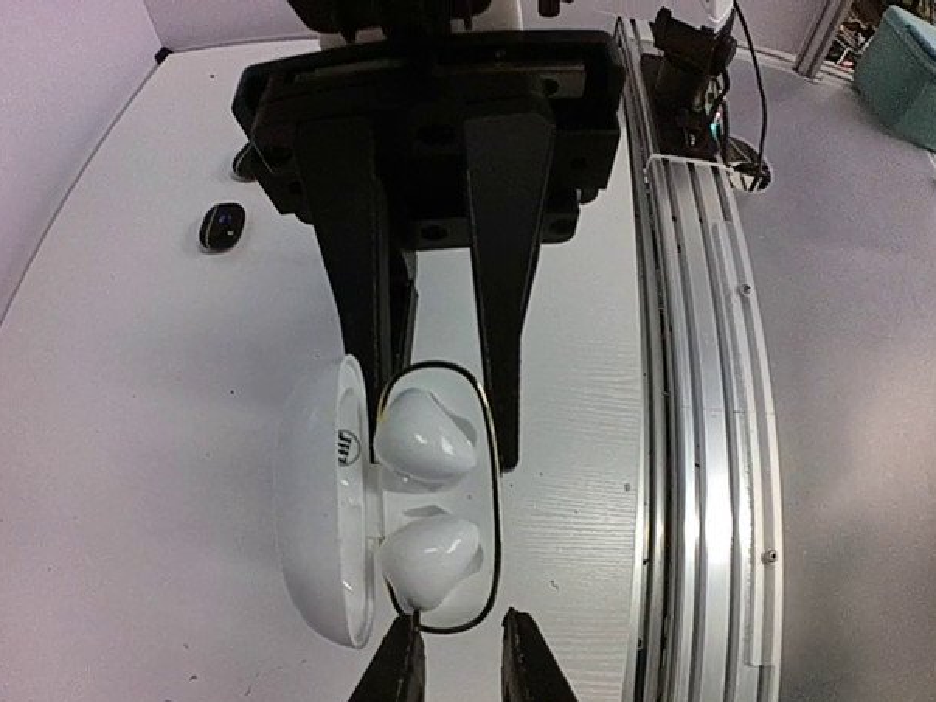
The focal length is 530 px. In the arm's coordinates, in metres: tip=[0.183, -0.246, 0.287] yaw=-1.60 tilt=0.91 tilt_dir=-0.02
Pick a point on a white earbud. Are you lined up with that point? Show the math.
White earbud: pixel (427, 558)
Where the gripper would land if lowered straight down: (465, 636)
Gap right in the image ~ -0.005 m
Gap up in the image ~ 0.014 m
Image right, in the arm's axes = (cos(yaw), sin(yaw)) = (cos(-1.60), sin(-1.60)) = (-0.029, -1.000)
Image up, in the arm's axes = (-sin(yaw), cos(yaw)) = (1.000, -0.029)
Move = gap right * image right + gap up * image up = -0.005 * (-0.029, -1.000) + 0.014 * (1.000, -0.029) = (0.014, 0.005) m
Target = tip + move = (0.183, -0.246) + (0.014, 0.005) = (0.197, -0.241) m
Distance to move = sqrt(0.014**2 + 0.005**2) = 0.015 m
Lined up (within 0.02 m)? 0.015 < 0.02, so yes
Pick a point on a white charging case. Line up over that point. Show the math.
White charging case: pixel (337, 500)
Where the gripper would land if lowered straight down: (465, 636)
Gap right in the image ~ -0.021 m
Gap up in the image ~ 0.022 m
Image right, in the arm's axes = (cos(yaw), sin(yaw)) = (cos(-1.60), sin(-1.60)) = (-0.029, -1.000)
Image up, in the arm's axes = (-sin(yaw), cos(yaw)) = (1.000, -0.029)
Move = gap right * image right + gap up * image up = -0.021 * (-0.029, -1.000) + 0.022 * (1.000, -0.029) = (0.023, 0.020) m
Target = tip + move = (0.183, -0.246) + (0.023, 0.020) = (0.206, -0.226) m
Distance to move = sqrt(0.023**2 + 0.020**2) = 0.030 m
Lined up already (within 0.02 m)? 0.030 >= 0.02, so no
